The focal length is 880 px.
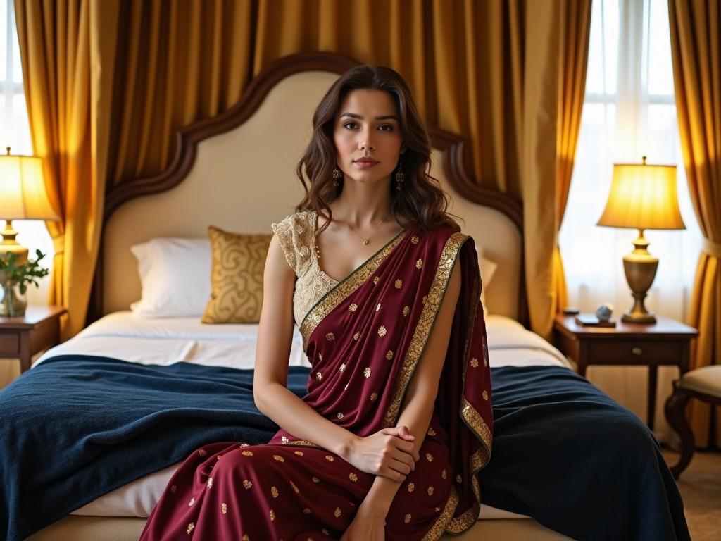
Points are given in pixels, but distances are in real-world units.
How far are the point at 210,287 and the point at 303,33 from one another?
125 centimetres

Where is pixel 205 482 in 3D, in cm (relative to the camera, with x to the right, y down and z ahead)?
(-34, 46, 193)

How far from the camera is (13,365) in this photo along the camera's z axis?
4.04 metres

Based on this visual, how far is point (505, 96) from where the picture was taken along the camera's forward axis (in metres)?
4.13

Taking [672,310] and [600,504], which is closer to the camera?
[600,504]

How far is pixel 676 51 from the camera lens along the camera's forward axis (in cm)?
400

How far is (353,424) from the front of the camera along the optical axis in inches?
81.7

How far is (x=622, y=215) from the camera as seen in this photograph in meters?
3.72

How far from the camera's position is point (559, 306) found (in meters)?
4.14

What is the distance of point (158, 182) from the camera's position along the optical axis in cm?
397

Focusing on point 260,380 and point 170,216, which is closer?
point 260,380

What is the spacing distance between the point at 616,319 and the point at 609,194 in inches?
22.5

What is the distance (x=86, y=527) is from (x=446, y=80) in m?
2.62

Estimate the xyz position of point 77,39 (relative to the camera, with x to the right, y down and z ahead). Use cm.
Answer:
(-123, -100, 382)

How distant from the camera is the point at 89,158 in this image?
387 centimetres

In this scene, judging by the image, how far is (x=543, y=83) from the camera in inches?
149

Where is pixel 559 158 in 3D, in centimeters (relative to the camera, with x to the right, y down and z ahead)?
(91, -51, 403)

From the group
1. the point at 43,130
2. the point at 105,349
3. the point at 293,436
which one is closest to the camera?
the point at 293,436

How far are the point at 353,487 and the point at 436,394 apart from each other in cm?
34

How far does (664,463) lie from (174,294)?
87.3 inches

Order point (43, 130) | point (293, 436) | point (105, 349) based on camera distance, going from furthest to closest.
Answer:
point (43, 130) → point (105, 349) → point (293, 436)

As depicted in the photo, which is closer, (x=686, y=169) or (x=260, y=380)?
(x=260, y=380)

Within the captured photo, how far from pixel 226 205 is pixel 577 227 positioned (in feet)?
5.39
